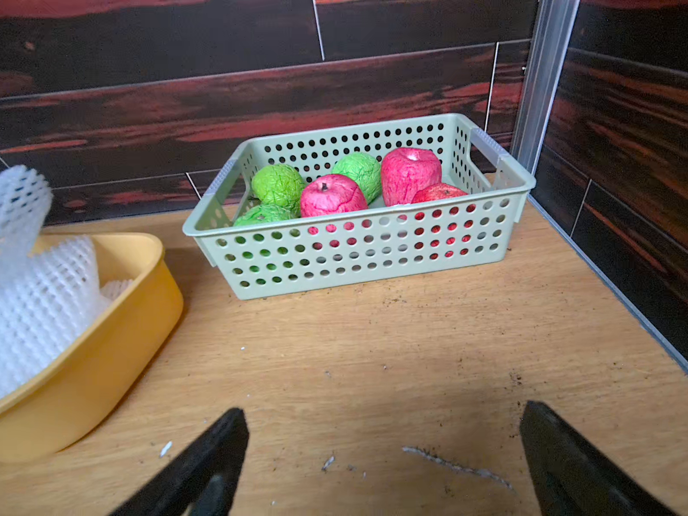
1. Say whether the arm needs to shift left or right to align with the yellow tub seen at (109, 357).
Left for the yellow tub seen at (109, 357).
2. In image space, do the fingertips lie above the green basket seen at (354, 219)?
No.
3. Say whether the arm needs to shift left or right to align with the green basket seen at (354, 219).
Left for the green basket seen at (354, 219).
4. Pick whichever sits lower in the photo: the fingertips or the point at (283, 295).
The fingertips are lower in the photo.
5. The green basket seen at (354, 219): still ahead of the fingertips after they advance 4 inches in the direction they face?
Yes.
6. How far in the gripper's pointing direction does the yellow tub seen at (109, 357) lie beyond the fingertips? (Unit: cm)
8.3 centimetres.
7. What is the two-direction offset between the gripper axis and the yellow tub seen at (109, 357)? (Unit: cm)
It's 18.8 centimetres to the left and 5.9 centimetres down.
